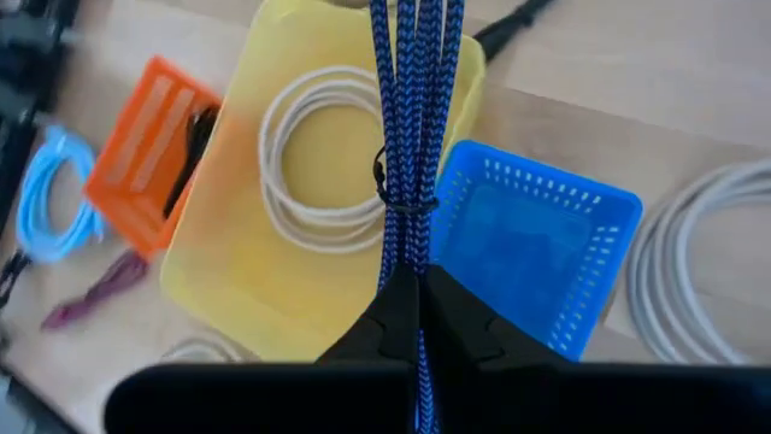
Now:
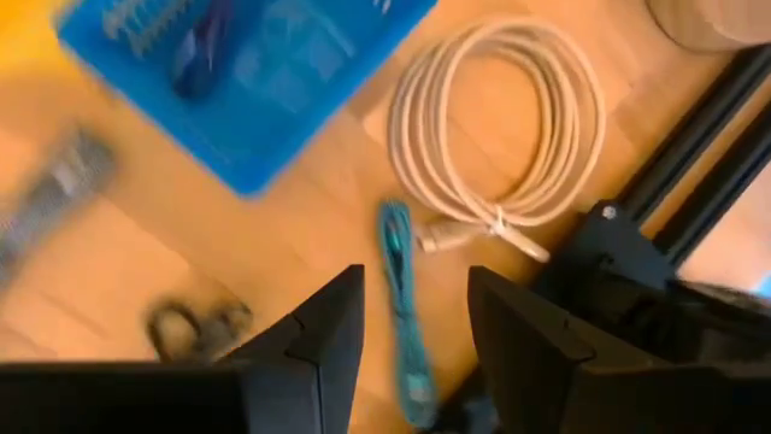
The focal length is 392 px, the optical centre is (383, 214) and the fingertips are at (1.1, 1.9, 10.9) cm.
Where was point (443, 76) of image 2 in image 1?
[675, 245]
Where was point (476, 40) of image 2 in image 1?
[707, 199]
